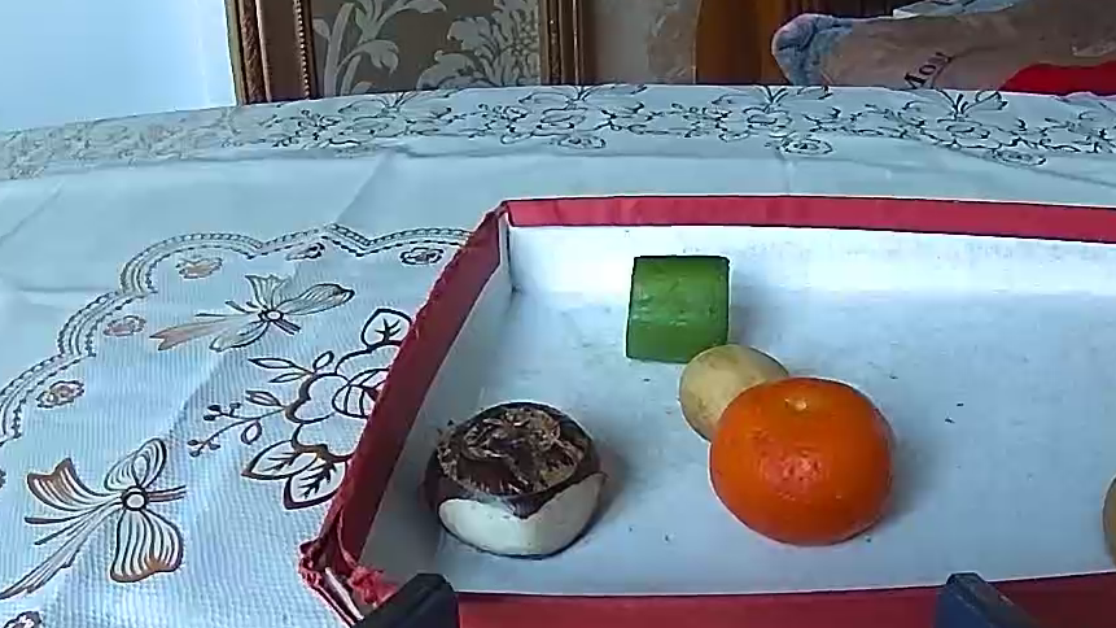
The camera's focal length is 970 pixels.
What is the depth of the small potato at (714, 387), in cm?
26.2
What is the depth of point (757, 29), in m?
1.188
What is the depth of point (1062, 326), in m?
0.326
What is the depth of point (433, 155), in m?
0.485
